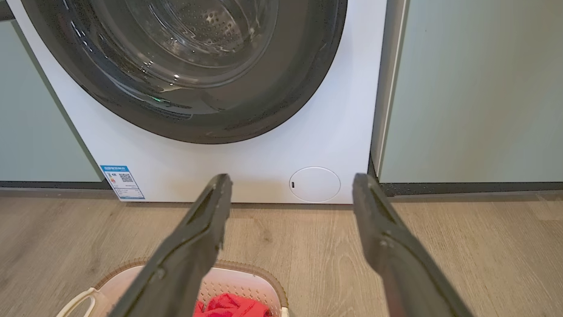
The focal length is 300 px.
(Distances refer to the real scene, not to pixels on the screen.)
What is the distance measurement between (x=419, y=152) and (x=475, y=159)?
0.405 ft

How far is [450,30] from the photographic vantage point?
0.454 meters

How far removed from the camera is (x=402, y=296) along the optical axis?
2.82 inches

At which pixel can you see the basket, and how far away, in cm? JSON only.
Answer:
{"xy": [240, 280], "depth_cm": 47.1}

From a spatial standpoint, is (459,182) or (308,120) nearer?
(308,120)

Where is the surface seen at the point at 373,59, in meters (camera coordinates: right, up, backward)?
(0.152, 0.163, -0.479)

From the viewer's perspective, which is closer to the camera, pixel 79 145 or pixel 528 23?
pixel 528 23

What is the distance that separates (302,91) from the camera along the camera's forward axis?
478mm

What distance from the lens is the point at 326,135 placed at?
0.581m

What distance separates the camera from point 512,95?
51.9 centimetres

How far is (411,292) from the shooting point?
0.070 m

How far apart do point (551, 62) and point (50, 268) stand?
3.522ft

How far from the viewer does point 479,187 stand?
67.3 centimetres

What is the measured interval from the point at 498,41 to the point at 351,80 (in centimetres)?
24.7

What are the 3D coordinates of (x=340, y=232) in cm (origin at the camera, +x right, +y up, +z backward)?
(13.1, -16.3, -68.4)

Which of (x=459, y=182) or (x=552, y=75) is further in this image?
(x=459, y=182)

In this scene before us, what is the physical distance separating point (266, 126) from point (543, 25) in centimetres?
48.1

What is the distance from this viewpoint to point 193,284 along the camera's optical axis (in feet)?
0.266
